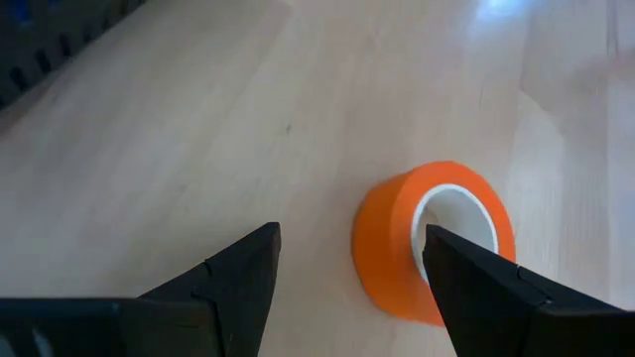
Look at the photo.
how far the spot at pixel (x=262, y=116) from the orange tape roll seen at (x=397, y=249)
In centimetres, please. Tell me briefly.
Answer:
My estimate is 6.9 centimetres.
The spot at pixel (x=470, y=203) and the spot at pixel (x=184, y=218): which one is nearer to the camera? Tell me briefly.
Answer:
That's the spot at pixel (x=184, y=218).
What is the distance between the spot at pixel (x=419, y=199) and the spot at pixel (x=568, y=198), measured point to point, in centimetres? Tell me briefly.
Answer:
Just about 14.4 centimetres.
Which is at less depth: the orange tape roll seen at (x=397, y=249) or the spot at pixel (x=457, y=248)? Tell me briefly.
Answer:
The spot at pixel (x=457, y=248), I think.
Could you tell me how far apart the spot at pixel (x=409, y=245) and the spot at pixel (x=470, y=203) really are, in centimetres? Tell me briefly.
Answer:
roughly 4.0 centimetres
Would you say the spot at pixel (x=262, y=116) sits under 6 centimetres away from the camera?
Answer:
No
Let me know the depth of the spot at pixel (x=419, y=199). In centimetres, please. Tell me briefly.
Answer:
About 11.7 centimetres from the camera.
